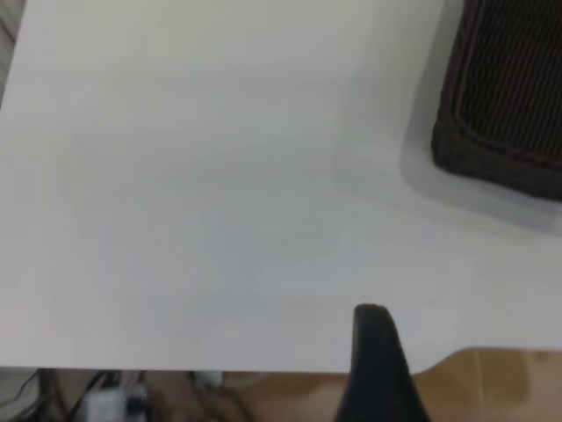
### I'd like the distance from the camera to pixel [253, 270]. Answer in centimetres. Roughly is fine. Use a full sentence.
Measured from the camera, pixel [253, 270] is 49 centimetres away.

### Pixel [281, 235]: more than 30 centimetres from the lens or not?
Yes

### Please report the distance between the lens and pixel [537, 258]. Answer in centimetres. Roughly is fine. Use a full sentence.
Along the camera's viewing axis, pixel [537, 258] is 49 centimetres out.

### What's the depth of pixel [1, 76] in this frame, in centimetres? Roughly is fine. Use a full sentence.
From the lens, pixel [1, 76] is about 63 centimetres away.

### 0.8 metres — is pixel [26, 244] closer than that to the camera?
Yes

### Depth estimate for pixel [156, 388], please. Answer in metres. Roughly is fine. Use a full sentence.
Pixel [156, 388] sits 1.15 metres from the camera.

